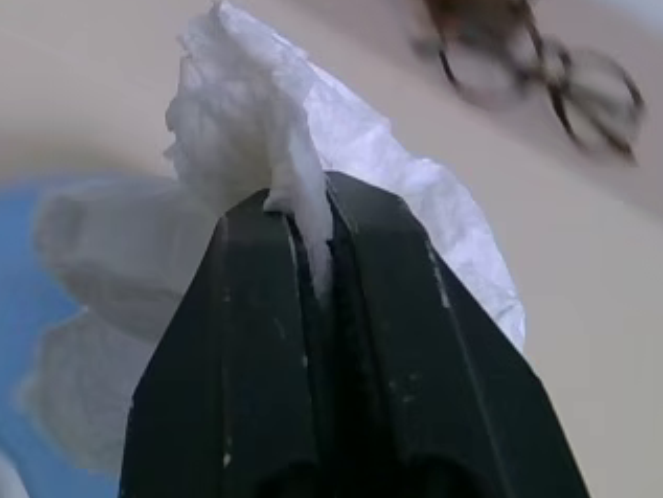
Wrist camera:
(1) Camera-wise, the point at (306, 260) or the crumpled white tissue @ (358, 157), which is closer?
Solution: the point at (306, 260)
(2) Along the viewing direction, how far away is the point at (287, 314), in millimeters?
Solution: about 67 mm
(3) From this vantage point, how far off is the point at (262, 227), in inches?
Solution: about 3.0 in
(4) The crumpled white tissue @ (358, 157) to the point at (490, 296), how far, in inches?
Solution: about 1.1 in
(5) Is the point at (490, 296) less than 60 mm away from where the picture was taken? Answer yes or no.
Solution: no
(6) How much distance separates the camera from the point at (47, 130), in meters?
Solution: about 0.253 m
